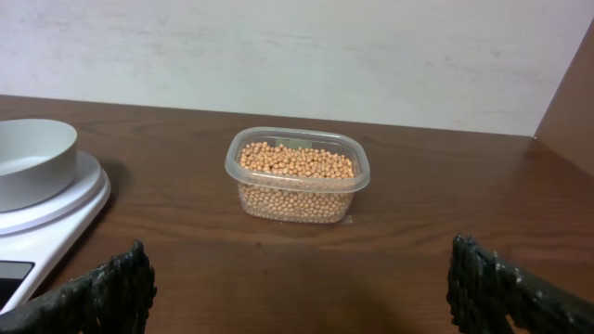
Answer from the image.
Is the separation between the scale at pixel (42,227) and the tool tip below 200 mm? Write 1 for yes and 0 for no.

0

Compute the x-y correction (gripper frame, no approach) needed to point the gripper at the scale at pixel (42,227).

left by 242 mm and down by 102 mm

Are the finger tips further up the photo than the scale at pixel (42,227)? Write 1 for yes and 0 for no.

0

